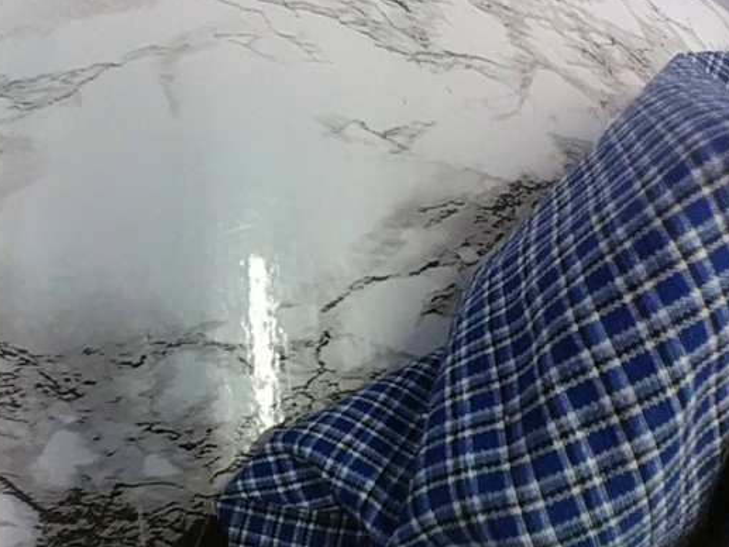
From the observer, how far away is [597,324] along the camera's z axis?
0.061 metres

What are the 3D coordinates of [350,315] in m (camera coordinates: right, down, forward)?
(-0.004, 0.010, 0.118)

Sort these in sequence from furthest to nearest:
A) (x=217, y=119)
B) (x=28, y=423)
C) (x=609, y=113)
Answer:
1. (x=609, y=113)
2. (x=217, y=119)
3. (x=28, y=423)

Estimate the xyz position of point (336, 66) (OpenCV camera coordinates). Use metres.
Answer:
(-0.008, -0.064, 0.137)

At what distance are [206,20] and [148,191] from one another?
0.061 meters

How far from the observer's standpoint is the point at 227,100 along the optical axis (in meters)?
0.123

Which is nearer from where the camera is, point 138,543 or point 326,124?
point 138,543

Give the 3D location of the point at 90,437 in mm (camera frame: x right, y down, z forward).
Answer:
(-61, 36, 90)

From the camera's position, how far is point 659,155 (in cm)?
6.6

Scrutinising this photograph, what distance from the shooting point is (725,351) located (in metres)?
0.050

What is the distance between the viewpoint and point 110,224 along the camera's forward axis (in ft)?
0.341

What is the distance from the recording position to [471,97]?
5.97 inches

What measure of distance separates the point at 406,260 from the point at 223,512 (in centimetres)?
7.8

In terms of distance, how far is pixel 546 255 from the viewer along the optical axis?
0.079m

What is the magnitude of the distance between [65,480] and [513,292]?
0.103 meters

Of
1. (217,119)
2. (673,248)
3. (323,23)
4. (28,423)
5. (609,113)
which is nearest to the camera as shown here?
(673,248)

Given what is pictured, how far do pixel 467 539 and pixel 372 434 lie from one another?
0.101 ft

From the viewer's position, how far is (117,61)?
0.115 m

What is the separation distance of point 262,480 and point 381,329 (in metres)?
0.048

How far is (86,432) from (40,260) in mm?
42

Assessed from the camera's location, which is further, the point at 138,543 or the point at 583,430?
the point at 138,543

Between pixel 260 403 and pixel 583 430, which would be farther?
pixel 260 403

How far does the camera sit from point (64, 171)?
0.103 metres
